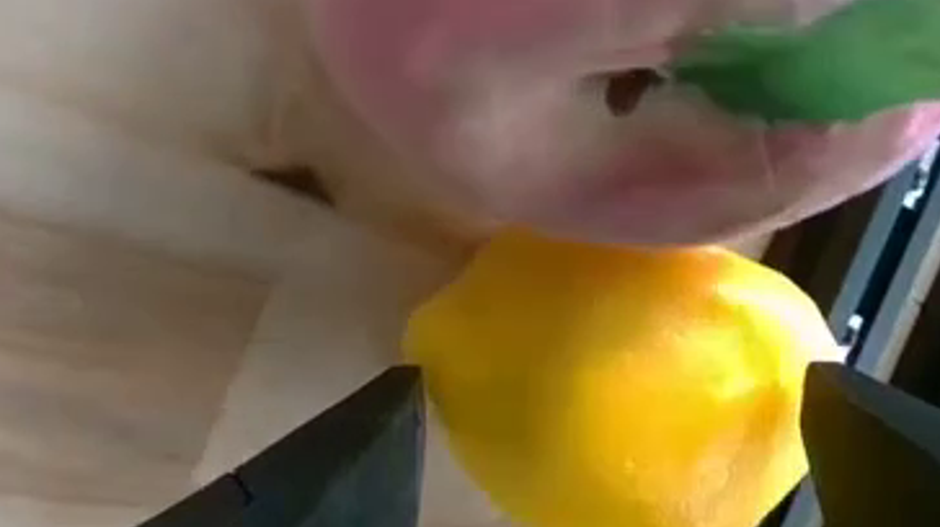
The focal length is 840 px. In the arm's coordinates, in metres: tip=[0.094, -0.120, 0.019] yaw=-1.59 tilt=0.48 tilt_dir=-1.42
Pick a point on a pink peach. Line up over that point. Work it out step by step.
Pink peach: at (639, 9)
Going straight down, the gripper lands at: (628, 394)
Offset right in the picture ≈ -0.014 m
Offset up in the picture ≈ 0.048 m
Picture right, in the arm's axes = (cos(yaw), sin(yaw)) = (cos(-1.59), sin(-1.59)) = (-0.019, -1.000)
Picture up, in the arm's axes = (-sin(yaw), cos(yaw)) = (1.000, -0.019)
Move = offset right * picture right + offset up * picture up = -0.014 * (-0.019, -1.000) + 0.048 * (1.000, -0.019) = (0.048, 0.013) m
Target = tip + move = (0.094, -0.120) + (0.048, 0.013) = (0.142, -0.107) m
Length of the move = sqrt(0.048^2 + 0.013^2) = 0.050 m
Lined up already (within 0.02 m)? 0.050 >= 0.02, so no
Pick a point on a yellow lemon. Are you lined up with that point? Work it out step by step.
Yellow lemon: at (615, 422)
Going straight down, the gripper lands at: (628, 394)
Offset right in the picture ≈ -0.006 m
Offset up in the picture ≈ 0.001 m
Picture right, in the arm's axes = (cos(yaw), sin(yaw)) = (cos(-1.59), sin(-1.59)) = (-0.019, -1.000)
Picture up, in the arm's axes = (-sin(yaw), cos(yaw)) = (1.000, -0.019)
Move = offset right * picture right + offset up * picture up = -0.006 * (-0.019, -1.000) + 0.001 * (1.000, -0.019) = (0.001, 0.006) m
Target = tip + move = (0.094, -0.120) + (0.001, 0.006) = (0.095, -0.114) m
Length of the move = sqrt(0.001^2 + 0.006^2) = 0.006 m
Lined up (within 0.02 m)? 0.006 < 0.02, so yes
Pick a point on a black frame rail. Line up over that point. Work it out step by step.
Black frame rail: at (920, 329)
Going straight down, the gripper lands at: (628, 394)
Offset right in the picture ≈ 0.090 m
Offset up in the picture ≈ -0.016 m, ignoring height (the point only appears above the landing spot because of the viewpoint)
Picture right, in the arm's axes = (cos(yaw), sin(yaw)) = (cos(-1.59), sin(-1.59)) = (-0.019, -1.000)
Picture up, in the arm's axes = (-sin(yaw), cos(yaw)) = (1.000, -0.019)
Move = offset right * picture right + offset up * picture up = 0.090 * (-0.019, -1.000) + (-0.016) * (1.000, -0.019) = (-0.018, -0.090) m
Target = tip + move = (0.094, -0.120) + (-0.018, -0.090) = (0.076, -0.210) m
Length of the move = sqrt((-0.018)^2 + (-0.090)^2) = 0.092 m
Lined up already (within 0.02 m)? 0.092 >= 0.02, so no
